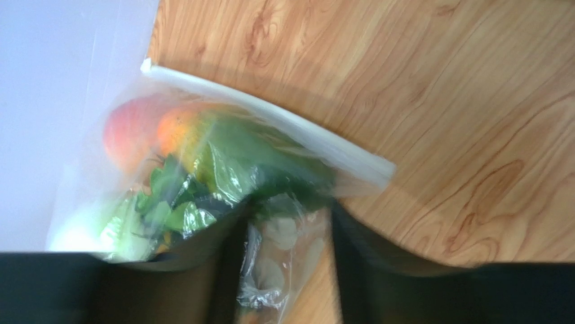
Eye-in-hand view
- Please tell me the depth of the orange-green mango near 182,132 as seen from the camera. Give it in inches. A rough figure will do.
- About 7 inches from the camera.
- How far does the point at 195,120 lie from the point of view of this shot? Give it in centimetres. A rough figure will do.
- The camera is 18 centimetres from the point at 195,120.
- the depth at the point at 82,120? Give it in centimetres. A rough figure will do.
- Approximately 31 centimetres.
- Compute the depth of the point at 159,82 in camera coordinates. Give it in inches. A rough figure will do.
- The depth is 12 inches.
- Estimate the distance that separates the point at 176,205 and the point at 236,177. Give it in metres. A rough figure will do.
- Straight line: 0.04 metres.
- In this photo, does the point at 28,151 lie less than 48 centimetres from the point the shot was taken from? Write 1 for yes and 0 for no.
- 1
